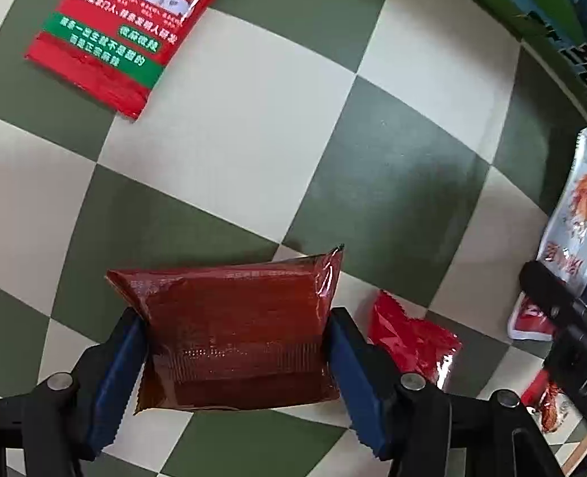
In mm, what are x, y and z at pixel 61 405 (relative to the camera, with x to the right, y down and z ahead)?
(-49, 39, 58)

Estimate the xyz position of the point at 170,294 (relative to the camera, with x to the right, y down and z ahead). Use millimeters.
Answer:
(-38, 18, 104)

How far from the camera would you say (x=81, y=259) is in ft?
0.41

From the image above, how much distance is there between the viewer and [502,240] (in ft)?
0.51

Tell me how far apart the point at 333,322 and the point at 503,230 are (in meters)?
0.11

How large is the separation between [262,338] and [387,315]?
2.26 inches

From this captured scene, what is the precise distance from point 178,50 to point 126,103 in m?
0.03

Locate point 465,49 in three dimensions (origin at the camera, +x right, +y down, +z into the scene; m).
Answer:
(0.085, -0.086, 0.133)

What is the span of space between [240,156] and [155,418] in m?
0.13

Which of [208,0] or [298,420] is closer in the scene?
[208,0]

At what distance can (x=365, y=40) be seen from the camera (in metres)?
0.12

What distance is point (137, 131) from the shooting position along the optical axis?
11.7 centimetres

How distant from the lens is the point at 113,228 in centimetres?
12.3

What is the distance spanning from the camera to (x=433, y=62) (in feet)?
0.43

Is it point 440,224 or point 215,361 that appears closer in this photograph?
point 215,361

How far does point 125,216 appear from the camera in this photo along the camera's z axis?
123mm

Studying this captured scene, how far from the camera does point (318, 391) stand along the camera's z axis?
0.12 m

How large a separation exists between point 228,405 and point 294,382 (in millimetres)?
26

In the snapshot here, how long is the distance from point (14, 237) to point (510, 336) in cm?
26.1

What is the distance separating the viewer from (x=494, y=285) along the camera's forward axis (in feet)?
0.53
